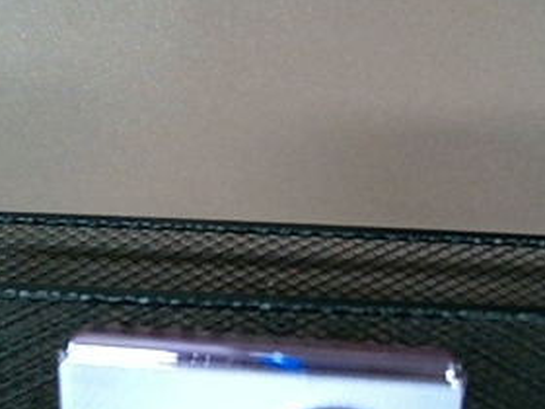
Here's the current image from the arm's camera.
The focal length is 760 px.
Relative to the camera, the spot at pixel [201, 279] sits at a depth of 0.22 m.
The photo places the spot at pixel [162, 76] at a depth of 0.21 m.
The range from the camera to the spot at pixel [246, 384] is 0.14 m.
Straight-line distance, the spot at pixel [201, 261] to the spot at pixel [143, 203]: 0.02 m.
